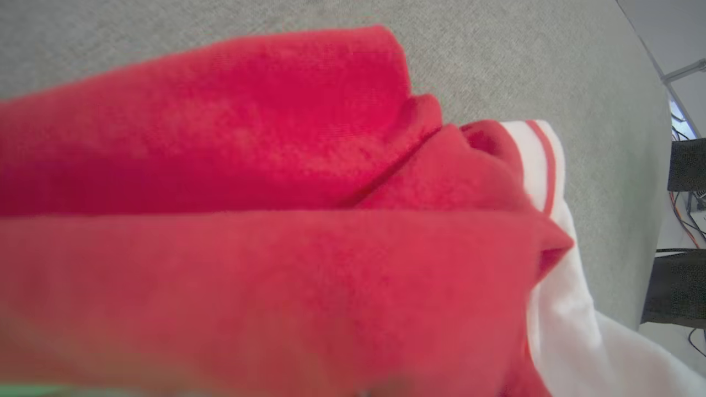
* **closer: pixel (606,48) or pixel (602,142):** pixel (602,142)
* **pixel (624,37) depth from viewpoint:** 32.0 centimetres
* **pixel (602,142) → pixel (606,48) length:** 14.0 centimetres
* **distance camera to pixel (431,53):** 17.1 centimetres
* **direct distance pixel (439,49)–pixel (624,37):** 33.9 centimetres
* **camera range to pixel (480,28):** 19.6 centimetres
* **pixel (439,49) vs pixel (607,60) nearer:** pixel (439,49)
